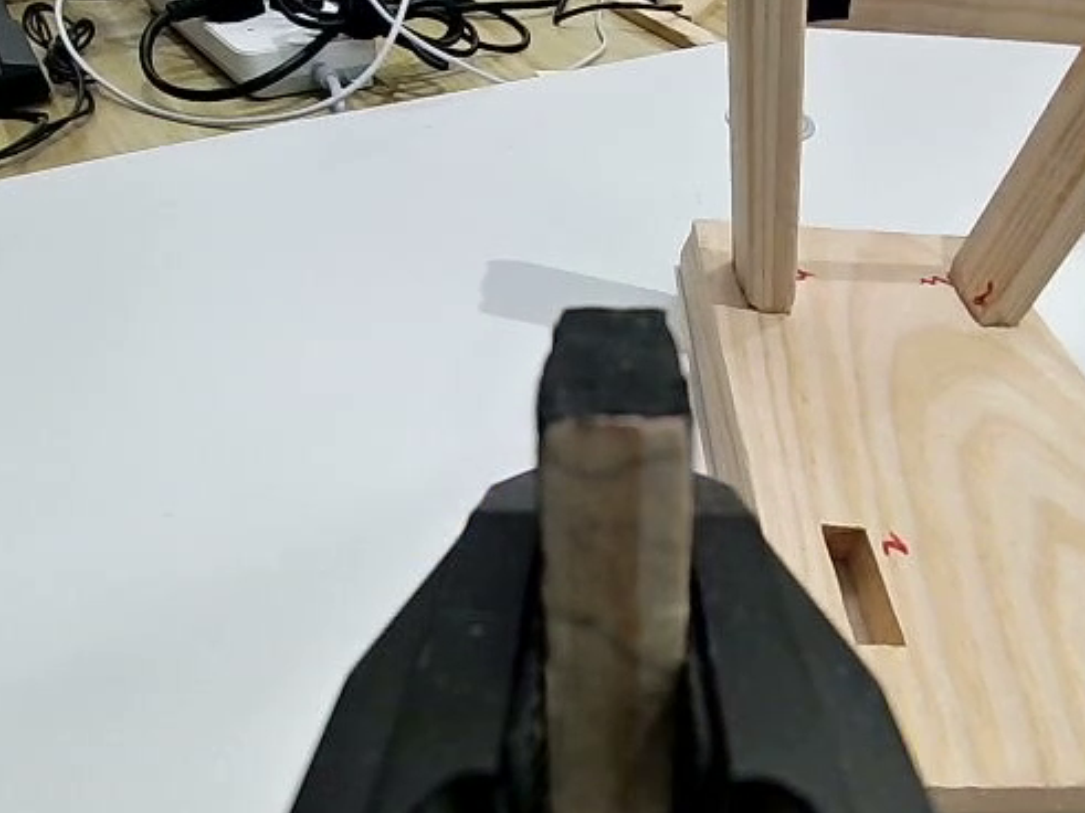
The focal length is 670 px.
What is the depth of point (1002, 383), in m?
0.248
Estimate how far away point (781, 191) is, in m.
0.225
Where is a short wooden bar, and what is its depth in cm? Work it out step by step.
Location: (615, 670)
Edge pixels: (544, 641), (686, 641)
Size in the image = 686 - 544 = 142 px
True size ≈ 1.3 cm
Distance = focal length * true size / size in the image = 670 * 1.3 / 142 = 6.1 cm
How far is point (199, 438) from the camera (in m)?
0.229
